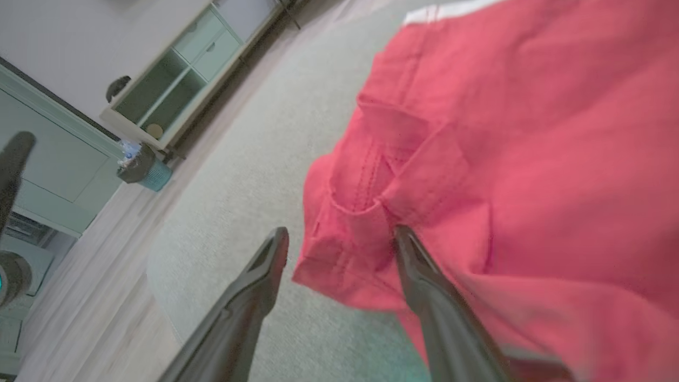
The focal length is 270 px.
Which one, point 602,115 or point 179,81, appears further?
point 179,81

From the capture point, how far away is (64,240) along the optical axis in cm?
244.9

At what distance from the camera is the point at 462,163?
0.10 m

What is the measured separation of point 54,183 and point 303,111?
297.5 centimetres

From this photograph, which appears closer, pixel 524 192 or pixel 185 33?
pixel 524 192

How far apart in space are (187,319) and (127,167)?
1.78 meters

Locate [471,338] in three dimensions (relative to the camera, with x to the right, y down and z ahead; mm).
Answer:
(31, 35, 59)

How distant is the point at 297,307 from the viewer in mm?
151

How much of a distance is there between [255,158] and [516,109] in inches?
9.65

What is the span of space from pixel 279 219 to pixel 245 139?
0.586 ft

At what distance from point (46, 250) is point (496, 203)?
3746 mm

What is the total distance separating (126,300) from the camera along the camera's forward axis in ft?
3.79

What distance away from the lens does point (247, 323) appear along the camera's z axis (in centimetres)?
6.9

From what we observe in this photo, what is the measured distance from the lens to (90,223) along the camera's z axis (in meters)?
2.31

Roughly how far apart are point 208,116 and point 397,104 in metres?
2.30

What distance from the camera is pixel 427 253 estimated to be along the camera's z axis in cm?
8.8

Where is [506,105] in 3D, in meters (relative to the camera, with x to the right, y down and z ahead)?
(0.059, -0.030, 0.096)

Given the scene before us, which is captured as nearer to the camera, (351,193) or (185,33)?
(351,193)

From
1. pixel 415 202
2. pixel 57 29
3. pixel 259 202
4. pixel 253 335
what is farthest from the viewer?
pixel 57 29

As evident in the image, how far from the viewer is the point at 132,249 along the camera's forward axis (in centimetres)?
144.1

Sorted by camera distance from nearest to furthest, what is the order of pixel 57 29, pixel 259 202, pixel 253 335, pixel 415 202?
pixel 253 335, pixel 415 202, pixel 259 202, pixel 57 29

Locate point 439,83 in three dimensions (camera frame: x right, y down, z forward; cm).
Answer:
(4.0, -4.3, 11.0)

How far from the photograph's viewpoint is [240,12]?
2.05 meters
